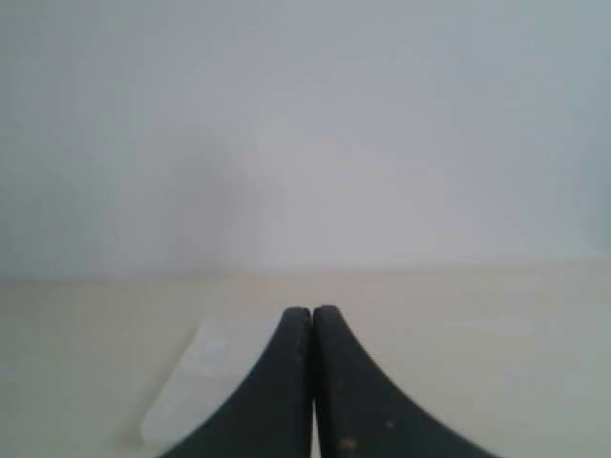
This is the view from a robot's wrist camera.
How far is pixel x=51, y=78 from where the picture was taken? Use metres. Use a full sentence.
Answer:
Measured from the camera, pixel x=51, y=78 is 0.632 meters away.
Between pixel x=344, y=167 and pixel x=352, y=44, what's the distance? Use metres. Use a full sentence.
Answer:
The direct distance between pixel x=344, y=167 and pixel x=352, y=44 works out to 0.161 meters.
Which of pixel x=511, y=382 or pixel x=262, y=115 is the shorter distance from the camera? Use a full sentence.
Answer:
Of pixel x=511, y=382 and pixel x=262, y=115, the one in front from the camera's view is pixel x=511, y=382.
what depth is pixel x=185, y=321 at
Use metres. Use a full sentence.
Answer:
Relative to the camera, pixel x=185, y=321 sits at a depth of 0.626 meters.
Okay, how far behind pixel x=174, y=370 does pixel x=344, y=167 sit? Use metres. Use a full sentence.
Answer:
The range offset of pixel x=344, y=167 beyond pixel x=174, y=370 is 0.129 meters.
What's the depth to pixel x=352, y=44? Use metres. Use a full sentence.
Answer:
Looking through the camera, pixel x=352, y=44 is about 0.596 meters away.
